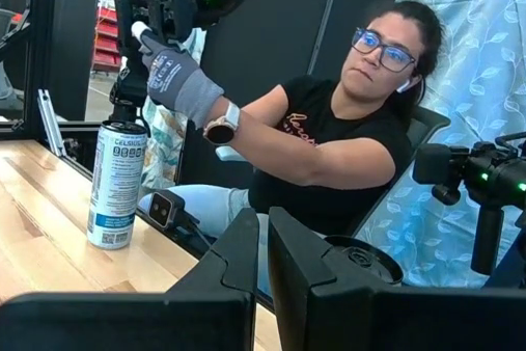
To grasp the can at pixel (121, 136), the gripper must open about 5.7 centimeters.
